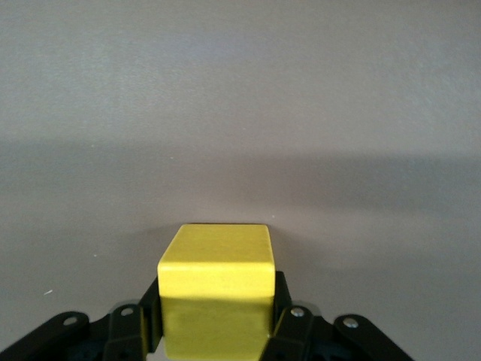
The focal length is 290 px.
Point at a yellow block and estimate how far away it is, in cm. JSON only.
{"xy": [216, 268], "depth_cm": 12.4}
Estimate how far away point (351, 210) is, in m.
0.167
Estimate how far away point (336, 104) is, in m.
0.156
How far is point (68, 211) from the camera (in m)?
0.176
